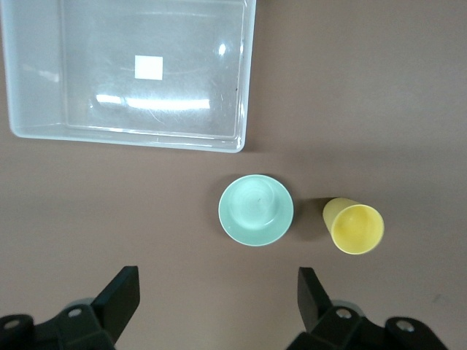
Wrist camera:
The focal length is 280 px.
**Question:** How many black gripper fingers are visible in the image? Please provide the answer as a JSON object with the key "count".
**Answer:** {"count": 2}

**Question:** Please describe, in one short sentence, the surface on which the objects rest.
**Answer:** The objects rest on a plain, smooth, brownish-beige surface.

**Question:** Estimate how much forward motion is left before the fingertips draw even with the yellow cup @ <354, 225>. (in metres)
**Answer:** 0.308 meters.

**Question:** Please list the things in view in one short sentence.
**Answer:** In view are a clear plastic container, a mint-coloured bowl or cup, a yellow cup and a black two-fingered gripper.

**Question:** Which side of the fingers is the yellow cup @ <354, 225> on, and how far over, in metres?
**Answer:** Right: 0.211 meters.

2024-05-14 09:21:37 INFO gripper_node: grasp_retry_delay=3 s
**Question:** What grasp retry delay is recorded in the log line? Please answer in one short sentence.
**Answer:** The recorded grasp retry delay is 3 s.

